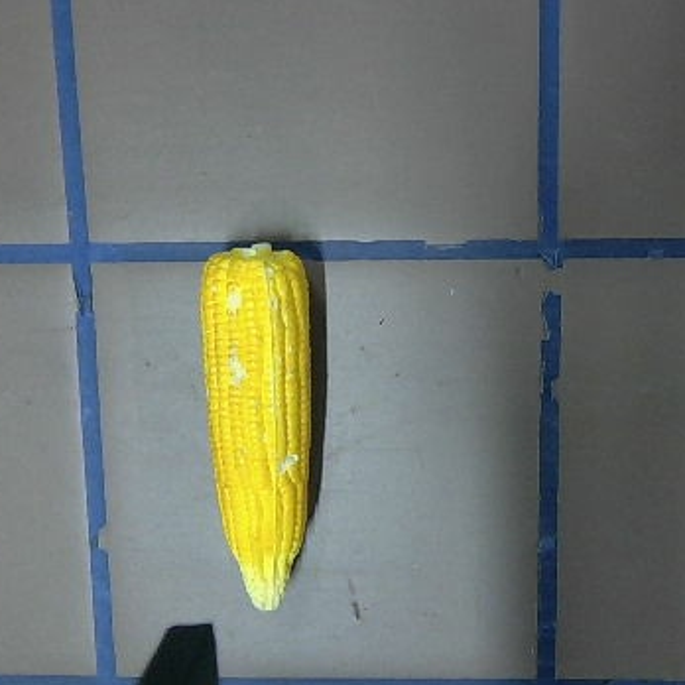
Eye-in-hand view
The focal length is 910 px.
Question: How far must the jaws travel forward to reach the level of the corn @ (256,335)?
Answer: That'd be 10.4 in.

Question: To center the gripper on the corn @ (256,335), go left or right?
Answer: Left for the corn @ (256,335).

Question: In the wrist-mounted camera's frame, is an up or a down shift needed to point at the corn @ (256,335)?
Answer: Camera frame says up.

